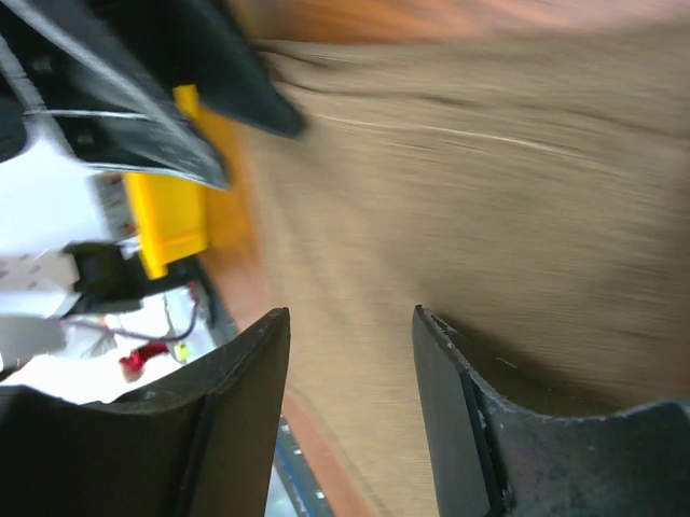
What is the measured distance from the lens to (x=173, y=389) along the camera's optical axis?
78mm

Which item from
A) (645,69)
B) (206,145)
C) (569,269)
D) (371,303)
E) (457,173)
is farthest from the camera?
(371,303)

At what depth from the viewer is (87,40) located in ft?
0.453

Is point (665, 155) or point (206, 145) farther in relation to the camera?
point (206, 145)

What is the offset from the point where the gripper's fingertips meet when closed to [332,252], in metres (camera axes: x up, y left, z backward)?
(0.024, 0.009, -0.063)

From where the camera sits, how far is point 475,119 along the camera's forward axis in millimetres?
115

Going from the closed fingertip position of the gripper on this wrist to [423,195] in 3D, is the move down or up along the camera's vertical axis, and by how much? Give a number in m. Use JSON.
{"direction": "up", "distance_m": 0.041}

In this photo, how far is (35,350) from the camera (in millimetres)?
1122

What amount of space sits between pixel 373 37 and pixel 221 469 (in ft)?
0.440

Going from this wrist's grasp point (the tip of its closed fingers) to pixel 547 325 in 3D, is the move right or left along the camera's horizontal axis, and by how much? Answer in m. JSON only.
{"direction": "right", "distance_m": 0.054}

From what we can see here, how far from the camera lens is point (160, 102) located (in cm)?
14.4

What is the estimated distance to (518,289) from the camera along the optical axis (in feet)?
0.393

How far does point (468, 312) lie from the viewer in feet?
0.460

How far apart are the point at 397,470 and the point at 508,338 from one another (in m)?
0.129

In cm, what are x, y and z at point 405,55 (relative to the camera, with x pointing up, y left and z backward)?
(6.5, -1.6, -13.0)

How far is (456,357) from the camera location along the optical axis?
0.097 m

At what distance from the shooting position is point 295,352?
1.014 feet

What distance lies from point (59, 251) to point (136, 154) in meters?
0.378

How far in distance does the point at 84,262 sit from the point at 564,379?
51.8 centimetres

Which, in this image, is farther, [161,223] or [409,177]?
[161,223]

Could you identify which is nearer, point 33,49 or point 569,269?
point 569,269

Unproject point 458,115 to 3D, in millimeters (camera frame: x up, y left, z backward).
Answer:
(42, -30, -120)

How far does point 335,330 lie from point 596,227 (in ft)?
0.525

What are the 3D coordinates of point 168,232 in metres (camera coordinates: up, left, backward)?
(0.033, 0.182, -0.415)

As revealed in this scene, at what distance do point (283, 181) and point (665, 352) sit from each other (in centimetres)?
19.5

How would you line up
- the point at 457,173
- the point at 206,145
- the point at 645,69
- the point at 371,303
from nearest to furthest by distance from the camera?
the point at 645,69
the point at 457,173
the point at 206,145
the point at 371,303

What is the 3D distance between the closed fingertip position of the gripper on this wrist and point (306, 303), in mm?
116
